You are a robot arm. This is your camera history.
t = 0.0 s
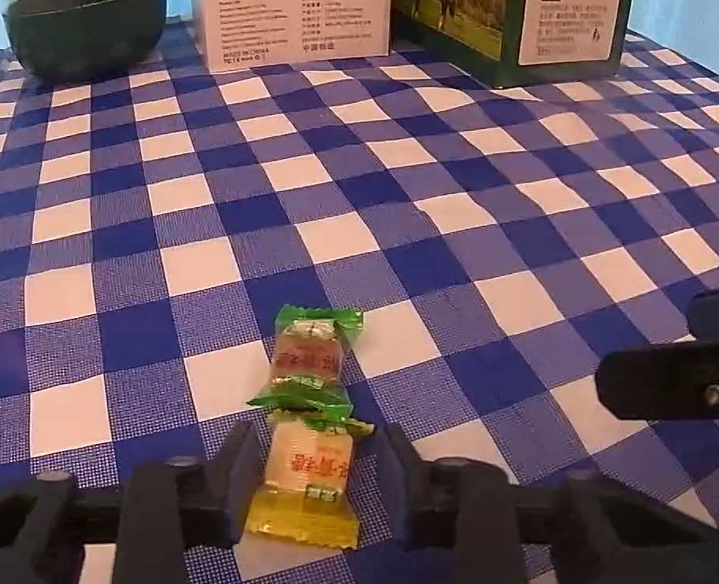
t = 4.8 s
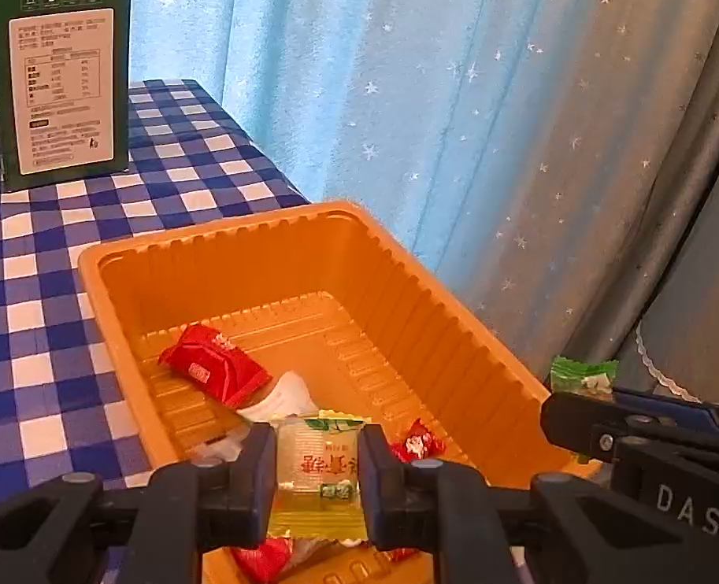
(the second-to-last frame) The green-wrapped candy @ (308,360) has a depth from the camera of 180 millimetres.
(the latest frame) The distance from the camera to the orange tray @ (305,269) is 445 millimetres.
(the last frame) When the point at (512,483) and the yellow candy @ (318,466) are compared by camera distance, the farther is the point at (512,483).
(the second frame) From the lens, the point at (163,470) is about 94 millimetres away.
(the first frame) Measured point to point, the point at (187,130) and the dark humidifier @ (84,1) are 155 millimetres apart.
